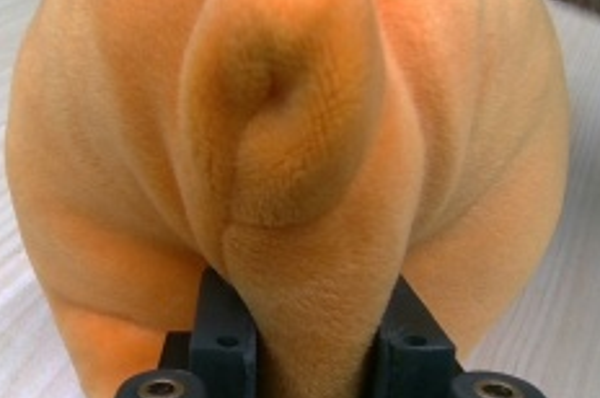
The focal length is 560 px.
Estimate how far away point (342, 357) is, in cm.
8.0
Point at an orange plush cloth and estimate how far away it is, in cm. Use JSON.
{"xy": [288, 125], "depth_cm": 6.5}
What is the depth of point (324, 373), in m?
0.081
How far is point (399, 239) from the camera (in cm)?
7.4
